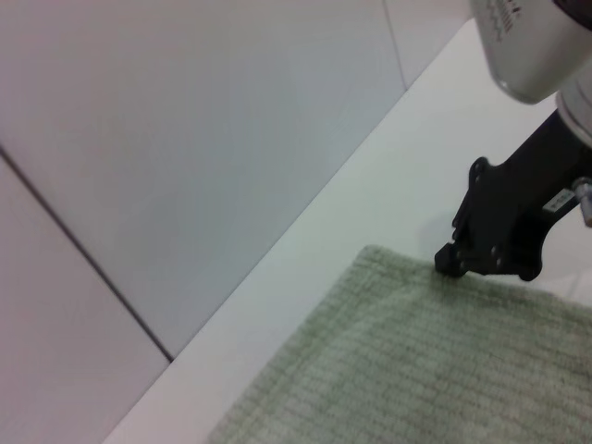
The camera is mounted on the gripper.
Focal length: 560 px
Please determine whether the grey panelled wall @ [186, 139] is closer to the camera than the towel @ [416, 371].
No.

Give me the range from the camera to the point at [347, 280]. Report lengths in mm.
427 mm.

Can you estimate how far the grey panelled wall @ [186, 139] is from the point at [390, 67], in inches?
10.8 in.

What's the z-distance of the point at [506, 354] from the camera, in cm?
34.6 cm.

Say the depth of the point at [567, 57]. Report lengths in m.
0.206 m.

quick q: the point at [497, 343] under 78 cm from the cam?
Yes.

